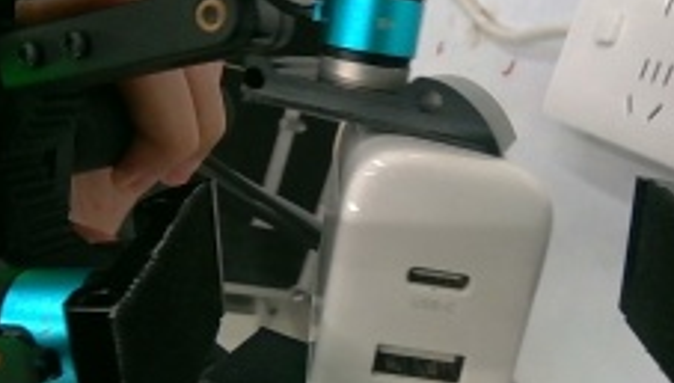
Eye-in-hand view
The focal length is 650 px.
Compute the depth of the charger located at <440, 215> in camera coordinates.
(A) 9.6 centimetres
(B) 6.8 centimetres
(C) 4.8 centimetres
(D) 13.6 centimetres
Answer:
B
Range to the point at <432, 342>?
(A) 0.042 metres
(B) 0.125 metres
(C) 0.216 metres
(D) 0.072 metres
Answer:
D
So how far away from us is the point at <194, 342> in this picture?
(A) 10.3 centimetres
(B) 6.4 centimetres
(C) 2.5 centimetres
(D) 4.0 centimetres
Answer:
A
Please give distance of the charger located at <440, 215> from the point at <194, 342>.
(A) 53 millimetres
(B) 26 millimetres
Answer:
A
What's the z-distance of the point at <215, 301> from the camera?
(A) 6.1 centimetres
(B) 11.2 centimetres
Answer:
B
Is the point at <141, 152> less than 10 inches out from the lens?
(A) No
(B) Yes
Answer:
B
